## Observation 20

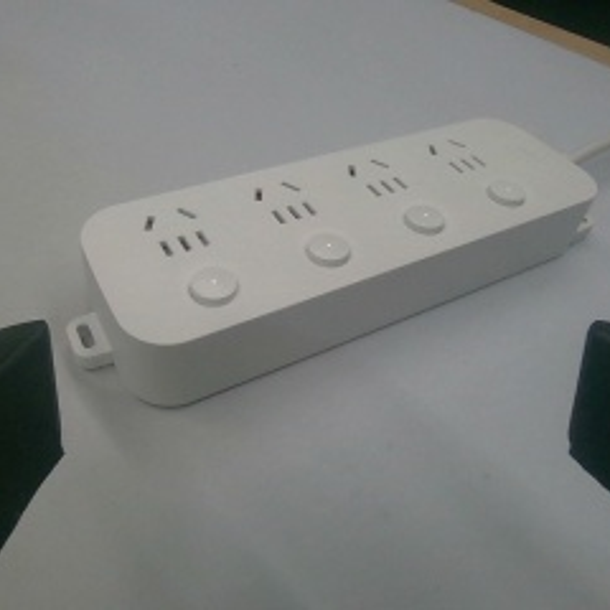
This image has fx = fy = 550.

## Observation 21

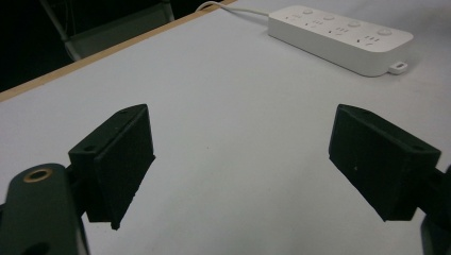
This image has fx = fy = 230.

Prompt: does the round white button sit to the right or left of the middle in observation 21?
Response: Right

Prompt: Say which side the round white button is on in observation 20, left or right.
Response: Left

